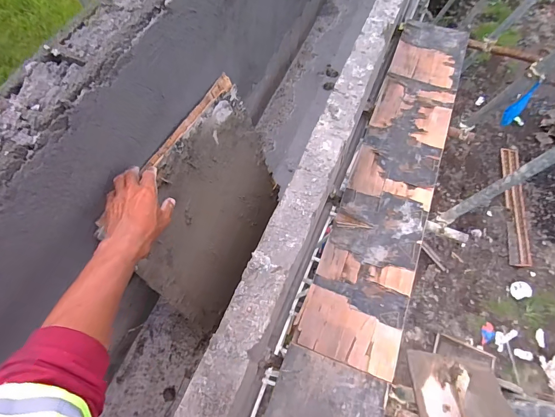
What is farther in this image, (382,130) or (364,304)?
(382,130)

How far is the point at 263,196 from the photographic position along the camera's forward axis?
3.461 feet

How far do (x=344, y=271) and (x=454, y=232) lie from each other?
1.812 feet

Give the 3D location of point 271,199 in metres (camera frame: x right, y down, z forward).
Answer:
(-0.019, -0.028, 1.086)

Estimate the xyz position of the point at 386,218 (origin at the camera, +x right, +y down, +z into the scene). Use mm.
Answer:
(494, 45, 1591)

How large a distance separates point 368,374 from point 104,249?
1.135 meters

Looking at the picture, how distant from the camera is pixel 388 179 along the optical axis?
1.691 metres

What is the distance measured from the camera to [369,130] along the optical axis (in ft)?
5.924

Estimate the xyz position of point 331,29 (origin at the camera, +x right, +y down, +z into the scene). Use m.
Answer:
(0.238, -0.795, 1.557)

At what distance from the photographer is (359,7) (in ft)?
5.239

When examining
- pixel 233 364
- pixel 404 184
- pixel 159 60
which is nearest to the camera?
pixel 159 60

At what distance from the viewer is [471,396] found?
1.829 ft

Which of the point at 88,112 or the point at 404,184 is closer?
the point at 88,112

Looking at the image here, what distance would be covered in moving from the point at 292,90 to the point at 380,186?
0.621 m

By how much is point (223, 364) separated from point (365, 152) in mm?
1327

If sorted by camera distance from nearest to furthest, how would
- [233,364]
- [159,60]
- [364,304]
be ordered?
1. [159,60]
2. [233,364]
3. [364,304]

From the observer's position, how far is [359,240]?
153.2 cm

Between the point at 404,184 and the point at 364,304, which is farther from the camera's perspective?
the point at 404,184

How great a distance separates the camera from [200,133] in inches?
30.92

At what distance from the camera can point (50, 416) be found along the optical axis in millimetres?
299

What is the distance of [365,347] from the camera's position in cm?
133.3

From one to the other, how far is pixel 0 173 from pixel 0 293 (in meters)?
0.168

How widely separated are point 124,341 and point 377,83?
6.425 feet
